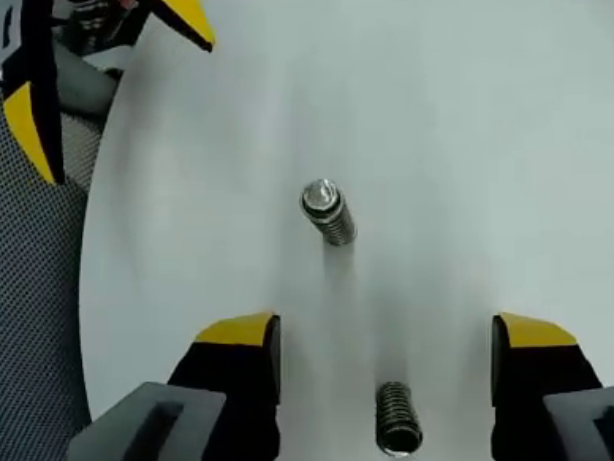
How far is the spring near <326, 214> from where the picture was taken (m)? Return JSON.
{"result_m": 0.116}
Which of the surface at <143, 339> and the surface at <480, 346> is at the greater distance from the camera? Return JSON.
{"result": "surface at <143, 339>"}
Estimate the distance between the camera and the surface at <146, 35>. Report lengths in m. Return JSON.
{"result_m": 0.244}
